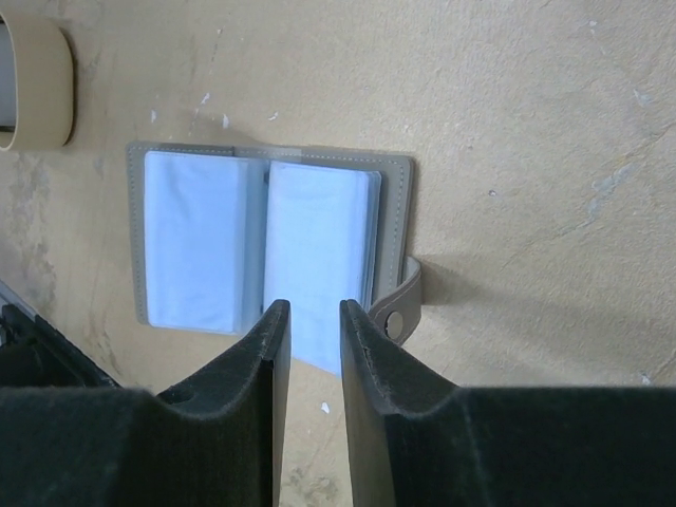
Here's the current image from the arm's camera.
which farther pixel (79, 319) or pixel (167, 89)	Pixel (79, 319)
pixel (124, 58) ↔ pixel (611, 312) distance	316 mm
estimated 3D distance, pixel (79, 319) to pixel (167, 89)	244 mm
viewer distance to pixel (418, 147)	188 mm
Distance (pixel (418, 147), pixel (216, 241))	110 mm
